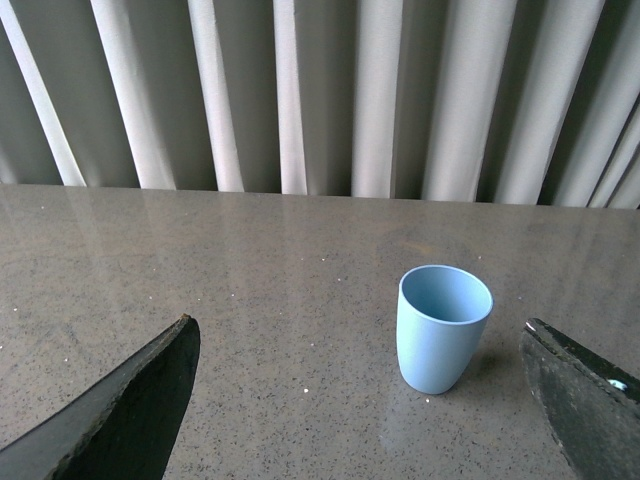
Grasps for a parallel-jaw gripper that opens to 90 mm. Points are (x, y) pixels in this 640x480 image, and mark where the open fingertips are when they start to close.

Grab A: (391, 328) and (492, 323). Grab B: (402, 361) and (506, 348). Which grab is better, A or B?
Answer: A

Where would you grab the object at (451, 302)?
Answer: [[389, 304], [493, 330]]

